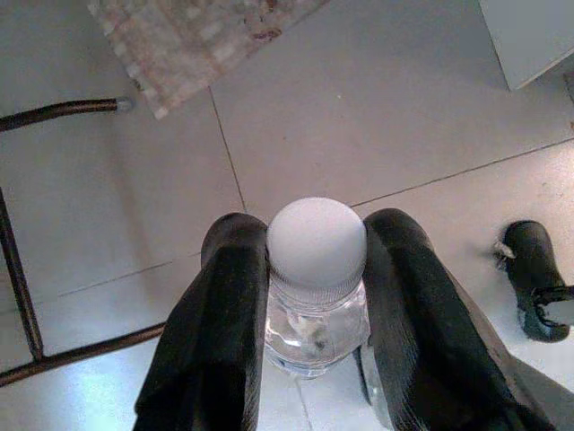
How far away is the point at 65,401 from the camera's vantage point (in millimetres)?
713

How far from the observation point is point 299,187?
0.652 m

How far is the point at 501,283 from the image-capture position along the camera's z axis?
0.606m

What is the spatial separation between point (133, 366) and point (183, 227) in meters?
0.286

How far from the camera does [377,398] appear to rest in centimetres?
63.0

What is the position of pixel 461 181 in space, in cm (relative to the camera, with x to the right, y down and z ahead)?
(28.8, -5.6, 61.4)

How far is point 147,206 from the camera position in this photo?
0.687 m

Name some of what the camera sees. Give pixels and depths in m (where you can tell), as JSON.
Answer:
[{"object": "clear water bottle", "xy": [315, 306]}, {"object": "white cap", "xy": [315, 238], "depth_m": 0.091}]

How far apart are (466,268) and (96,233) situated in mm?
679

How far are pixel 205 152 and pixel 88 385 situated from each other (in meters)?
0.508

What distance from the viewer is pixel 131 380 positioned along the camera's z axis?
69.6 centimetres

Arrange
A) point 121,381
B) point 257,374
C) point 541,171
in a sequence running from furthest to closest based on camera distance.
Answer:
point 121,381, point 541,171, point 257,374

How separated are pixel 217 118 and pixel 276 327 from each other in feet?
2.006

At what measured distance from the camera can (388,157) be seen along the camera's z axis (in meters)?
0.629

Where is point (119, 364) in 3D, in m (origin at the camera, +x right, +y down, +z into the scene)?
(-0.328, 0.286, 0.697)

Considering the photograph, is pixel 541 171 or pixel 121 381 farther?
pixel 121 381

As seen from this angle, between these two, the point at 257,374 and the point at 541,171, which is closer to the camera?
the point at 257,374

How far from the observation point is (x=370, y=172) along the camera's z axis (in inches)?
24.94
